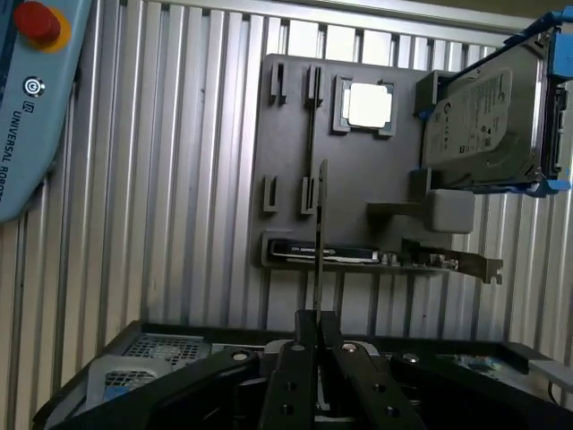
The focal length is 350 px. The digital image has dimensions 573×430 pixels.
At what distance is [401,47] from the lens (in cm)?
37.4

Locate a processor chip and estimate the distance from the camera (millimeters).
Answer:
(369, 105), 350 millimeters

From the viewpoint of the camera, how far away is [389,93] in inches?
13.99

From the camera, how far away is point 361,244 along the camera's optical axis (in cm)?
36.7

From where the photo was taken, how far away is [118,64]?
0.346 meters

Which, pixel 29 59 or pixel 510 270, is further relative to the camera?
pixel 510 270

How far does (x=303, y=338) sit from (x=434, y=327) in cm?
32.2

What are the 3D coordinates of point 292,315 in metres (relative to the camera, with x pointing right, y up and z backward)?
(0.007, -0.101, -0.370)

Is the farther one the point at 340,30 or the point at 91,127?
the point at 340,30

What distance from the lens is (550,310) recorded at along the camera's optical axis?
40.1cm

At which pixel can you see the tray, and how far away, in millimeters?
[286,134], 357 millimeters

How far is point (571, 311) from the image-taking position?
403mm

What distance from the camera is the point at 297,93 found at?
0.357 m

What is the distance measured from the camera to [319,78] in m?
0.336

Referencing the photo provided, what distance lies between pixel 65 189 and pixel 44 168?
1.50 inches

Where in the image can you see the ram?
[319,233]

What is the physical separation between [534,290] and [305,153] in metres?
0.305

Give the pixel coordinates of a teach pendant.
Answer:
[35,116]

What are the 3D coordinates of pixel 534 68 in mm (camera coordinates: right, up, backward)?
(165, 99, -230)

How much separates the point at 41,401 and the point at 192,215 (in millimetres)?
234

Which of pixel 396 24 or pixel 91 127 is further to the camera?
pixel 396 24
